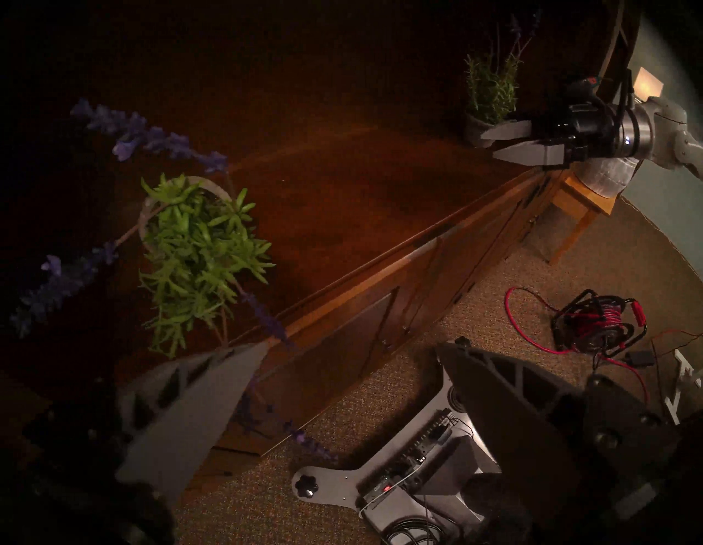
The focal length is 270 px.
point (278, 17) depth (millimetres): 299
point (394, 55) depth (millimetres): 454
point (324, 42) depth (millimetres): 364
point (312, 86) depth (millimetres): 409
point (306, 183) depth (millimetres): 406
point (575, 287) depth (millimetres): 1353
